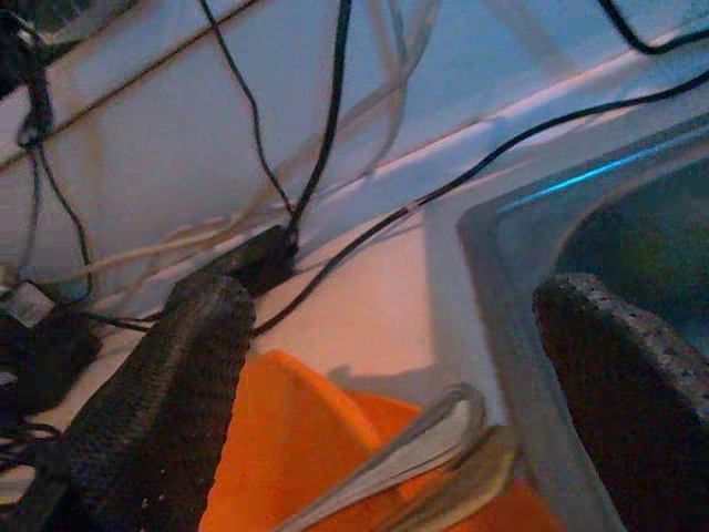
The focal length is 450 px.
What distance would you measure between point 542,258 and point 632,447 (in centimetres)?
21.8

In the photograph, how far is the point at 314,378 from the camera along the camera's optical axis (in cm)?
19.3

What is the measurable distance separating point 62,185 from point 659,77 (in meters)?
0.50

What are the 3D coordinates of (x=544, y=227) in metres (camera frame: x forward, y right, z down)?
(0.292, 0.123, -0.026)

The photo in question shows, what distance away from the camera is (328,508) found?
0.14 m

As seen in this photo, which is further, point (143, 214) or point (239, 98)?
point (143, 214)

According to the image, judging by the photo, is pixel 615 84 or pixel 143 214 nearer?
pixel 615 84

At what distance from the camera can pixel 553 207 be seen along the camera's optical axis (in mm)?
302

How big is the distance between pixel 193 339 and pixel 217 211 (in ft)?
1.18

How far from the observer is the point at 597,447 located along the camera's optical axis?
0.08 meters

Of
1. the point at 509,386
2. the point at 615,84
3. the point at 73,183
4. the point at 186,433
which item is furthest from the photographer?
the point at 73,183

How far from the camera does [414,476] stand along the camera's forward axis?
127 mm

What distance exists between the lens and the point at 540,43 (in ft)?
1.06

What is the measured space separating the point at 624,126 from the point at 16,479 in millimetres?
543

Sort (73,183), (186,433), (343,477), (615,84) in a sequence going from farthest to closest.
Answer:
(73,183) > (615,84) > (343,477) > (186,433)

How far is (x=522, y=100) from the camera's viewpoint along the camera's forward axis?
0.35 metres

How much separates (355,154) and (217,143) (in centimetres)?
11.5

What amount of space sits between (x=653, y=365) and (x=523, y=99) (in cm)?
33.7

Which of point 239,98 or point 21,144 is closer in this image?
point 21,144

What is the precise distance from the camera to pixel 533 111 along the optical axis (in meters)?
0.35

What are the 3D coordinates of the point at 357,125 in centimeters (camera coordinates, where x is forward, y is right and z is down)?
(36.6, 0.0, -11.6)

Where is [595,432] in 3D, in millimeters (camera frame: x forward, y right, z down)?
(79, 43, 30)

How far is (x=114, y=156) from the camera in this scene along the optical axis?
384 millimetres
